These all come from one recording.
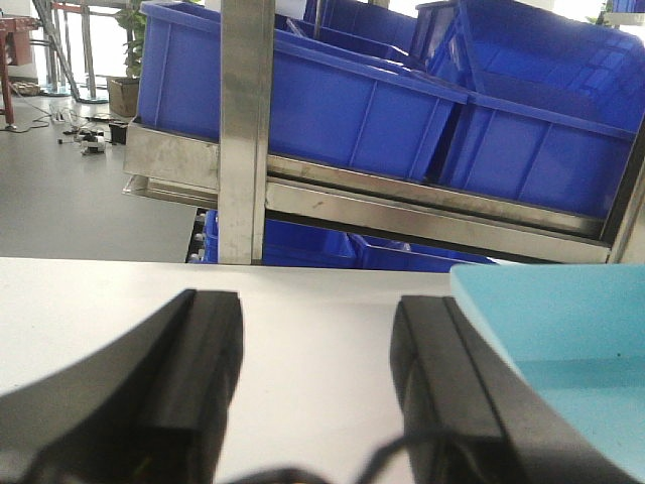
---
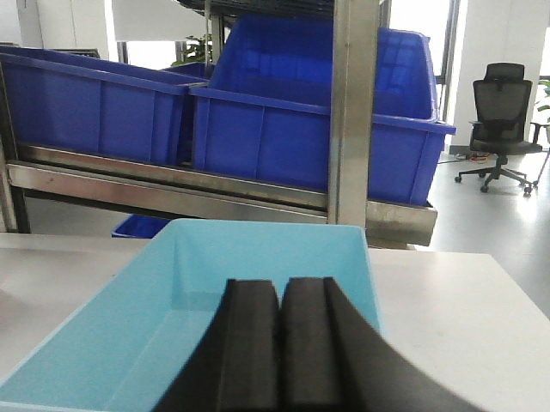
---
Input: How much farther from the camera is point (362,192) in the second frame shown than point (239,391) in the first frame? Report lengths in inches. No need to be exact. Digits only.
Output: 8
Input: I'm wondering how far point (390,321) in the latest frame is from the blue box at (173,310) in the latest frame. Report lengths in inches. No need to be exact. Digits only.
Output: 11
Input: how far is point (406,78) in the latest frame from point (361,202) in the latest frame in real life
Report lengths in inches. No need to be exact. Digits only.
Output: 18
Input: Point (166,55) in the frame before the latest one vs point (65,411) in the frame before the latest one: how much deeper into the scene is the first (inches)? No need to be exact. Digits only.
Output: 22
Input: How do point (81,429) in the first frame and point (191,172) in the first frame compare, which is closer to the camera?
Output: point (81,429) in the first frame
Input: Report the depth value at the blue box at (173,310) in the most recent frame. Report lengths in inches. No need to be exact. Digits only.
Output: 20
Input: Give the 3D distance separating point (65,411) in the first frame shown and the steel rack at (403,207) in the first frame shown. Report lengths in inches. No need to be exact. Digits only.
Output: 27
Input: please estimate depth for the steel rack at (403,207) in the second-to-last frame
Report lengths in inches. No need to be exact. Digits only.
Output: 29
